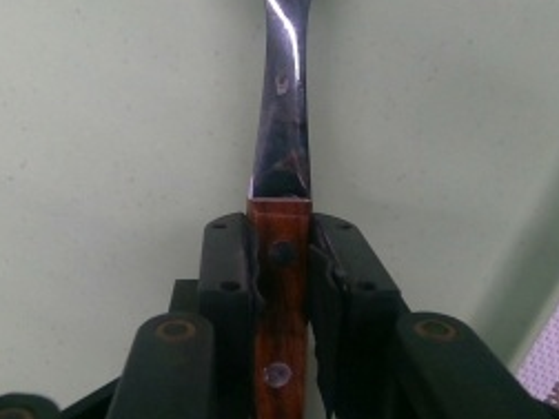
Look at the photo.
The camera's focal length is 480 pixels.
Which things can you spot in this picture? I can see a utensil with a shiny metal shaft and a brown handle, a black two-fingered gripper, a pale surface, and a bit of textured lilac material at the right edge.
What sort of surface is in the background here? It's a plain, pale grey-white surface with a few small specks.
Say the depth of the spot at pixel (455, 34). No need to be exact. Tell me briefly. The camera is 0.11 meters from the spot at pixel (455, 34).
how far away is the spot at pixel (80, 41) from the camera in this shot
No need to be exact. Tell me briefly. Somewhere near 0.11 meters.
The handle near (278, 291) — depth? No need to be exact. Tell me briefly. The depth is 0.09 meters.
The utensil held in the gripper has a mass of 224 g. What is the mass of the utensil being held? The utensil's mass is 224 g.
Is the spot at pixel (214, 49) farther from the camera than the spot at pixel (189, 335), or is it the other way around? Tell me briefly. the spot at pixel (214, 49)
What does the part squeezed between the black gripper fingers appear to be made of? It appears to be made of reddish-brown wood.
